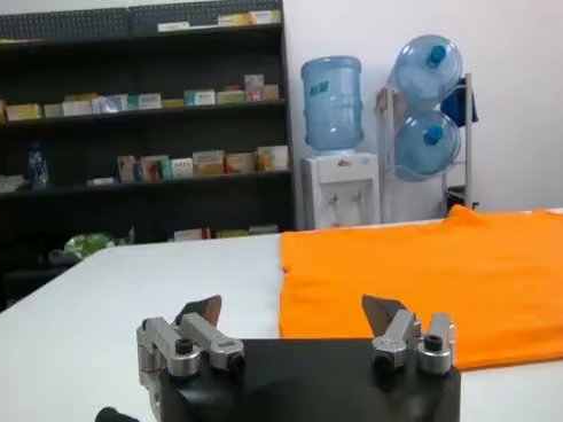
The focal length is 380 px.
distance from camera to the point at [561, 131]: 201.5 cm
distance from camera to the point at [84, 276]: 56.8 cm
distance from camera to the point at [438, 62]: 145.8 cm
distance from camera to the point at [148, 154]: 190.1 cm
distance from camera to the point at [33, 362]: 33.4 cm
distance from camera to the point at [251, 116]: 189.9 cm
